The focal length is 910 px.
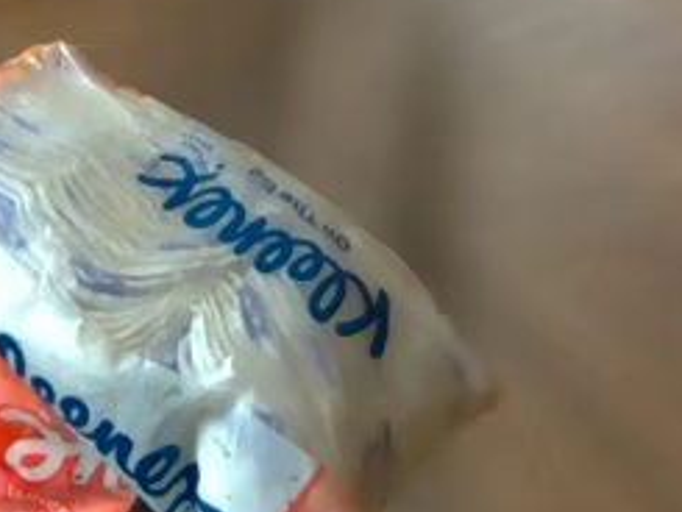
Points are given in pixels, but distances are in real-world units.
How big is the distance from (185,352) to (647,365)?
0.143 metres

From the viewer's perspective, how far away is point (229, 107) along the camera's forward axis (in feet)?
0.890

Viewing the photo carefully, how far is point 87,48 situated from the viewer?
1.032 ft

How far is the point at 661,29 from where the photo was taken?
0.202 metres

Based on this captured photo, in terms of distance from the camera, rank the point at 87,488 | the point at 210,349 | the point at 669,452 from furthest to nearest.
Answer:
the point at 669,452 → the point at 87,488 → the point at 210,349

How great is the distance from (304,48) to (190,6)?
5.3 centimetres

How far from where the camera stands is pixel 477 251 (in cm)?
21.9

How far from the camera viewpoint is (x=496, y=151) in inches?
8.66

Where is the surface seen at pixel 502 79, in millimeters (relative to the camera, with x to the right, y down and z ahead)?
(39, -43, 222)

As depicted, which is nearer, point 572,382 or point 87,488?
point 87,488

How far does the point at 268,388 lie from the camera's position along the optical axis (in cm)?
7.4

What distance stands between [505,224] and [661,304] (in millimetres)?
39

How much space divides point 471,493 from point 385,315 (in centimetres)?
14.1

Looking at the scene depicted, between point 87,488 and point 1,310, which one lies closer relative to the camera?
point 1,310

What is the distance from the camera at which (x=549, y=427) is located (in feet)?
0.673

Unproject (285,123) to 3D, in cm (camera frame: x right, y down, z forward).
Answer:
(-1.6, -3.8, 25.8)

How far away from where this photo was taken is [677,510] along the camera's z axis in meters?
0.189

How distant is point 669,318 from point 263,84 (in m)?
0.131

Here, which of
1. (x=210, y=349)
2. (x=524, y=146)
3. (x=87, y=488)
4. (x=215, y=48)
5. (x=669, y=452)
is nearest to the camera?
(x=210, y=349)

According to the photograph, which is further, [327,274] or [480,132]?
[480,132]

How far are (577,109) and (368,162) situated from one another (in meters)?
0.056

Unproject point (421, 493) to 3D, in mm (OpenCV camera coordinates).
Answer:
(18, 56, 220)

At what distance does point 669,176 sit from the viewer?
0.649 feet
